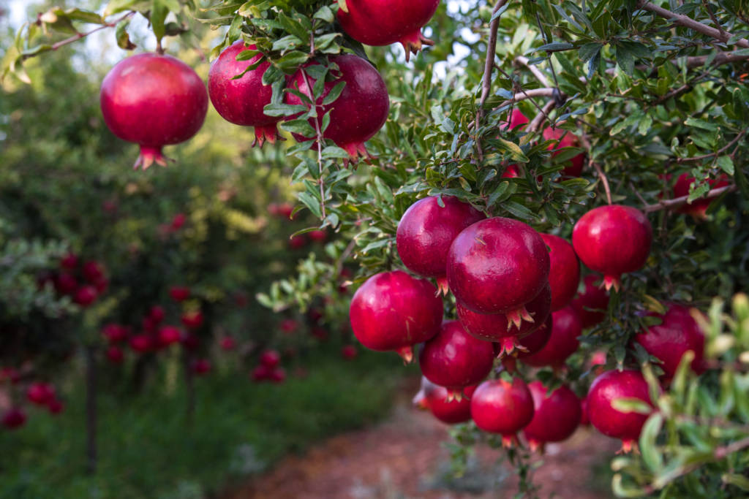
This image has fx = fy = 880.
The ripe red pomegranate seen at (153, 103) is roughly 9.2 centimeters across.
The distance from the camera to the ripe red pomegranate seen at (153, 103) is 77.1 centimeters.
